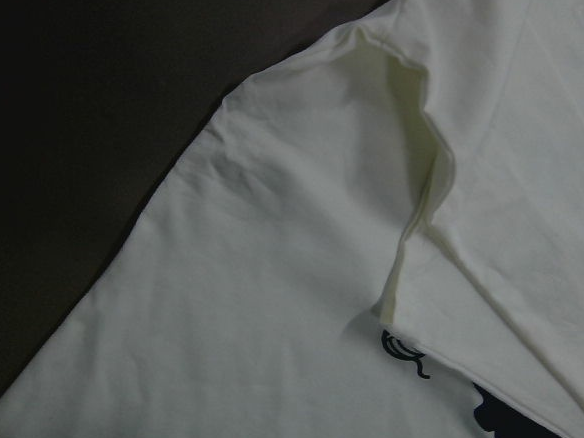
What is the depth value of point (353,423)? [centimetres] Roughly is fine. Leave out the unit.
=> 27
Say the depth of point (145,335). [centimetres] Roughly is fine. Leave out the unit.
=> 23
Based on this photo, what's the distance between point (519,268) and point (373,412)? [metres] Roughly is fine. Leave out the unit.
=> 0.13
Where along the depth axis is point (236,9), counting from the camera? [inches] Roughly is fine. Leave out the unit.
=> 9
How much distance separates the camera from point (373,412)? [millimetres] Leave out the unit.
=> 271
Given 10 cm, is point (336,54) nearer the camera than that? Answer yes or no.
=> No
